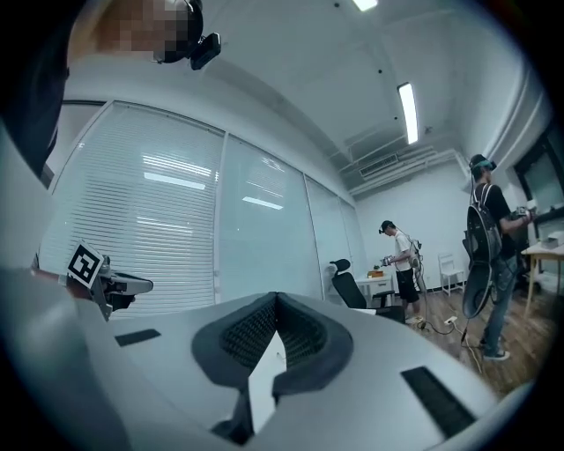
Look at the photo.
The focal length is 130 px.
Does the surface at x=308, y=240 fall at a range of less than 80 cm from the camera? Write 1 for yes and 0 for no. 0
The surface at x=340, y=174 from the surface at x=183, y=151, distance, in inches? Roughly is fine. 123 in
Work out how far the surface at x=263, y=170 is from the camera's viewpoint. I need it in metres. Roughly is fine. 1.21 m
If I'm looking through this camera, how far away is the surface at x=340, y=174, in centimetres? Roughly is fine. 292 cm
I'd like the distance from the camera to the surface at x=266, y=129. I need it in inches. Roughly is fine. 56 in
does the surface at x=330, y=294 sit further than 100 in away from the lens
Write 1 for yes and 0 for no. 0
